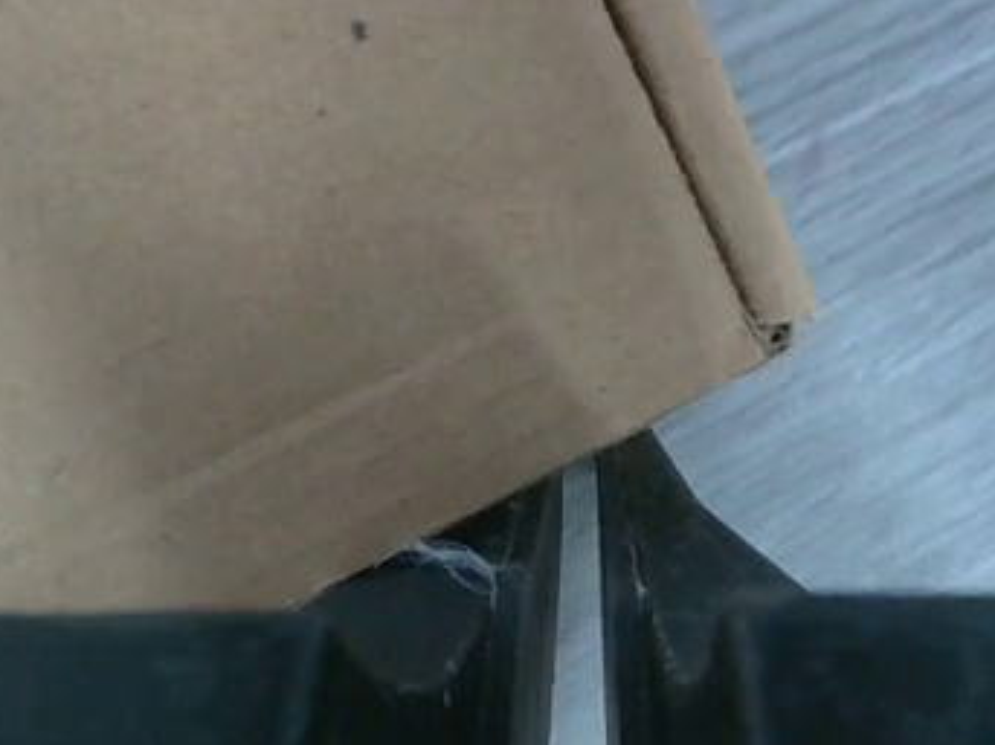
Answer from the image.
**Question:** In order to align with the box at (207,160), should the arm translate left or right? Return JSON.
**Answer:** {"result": "left"}

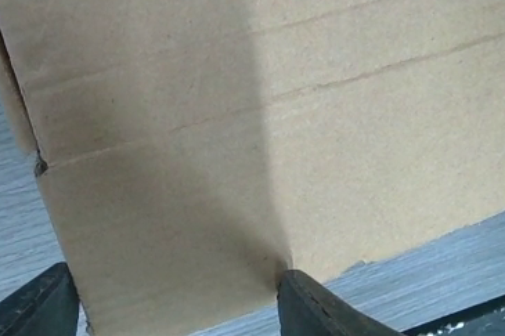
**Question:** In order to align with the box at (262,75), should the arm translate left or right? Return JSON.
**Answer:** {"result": "right"}

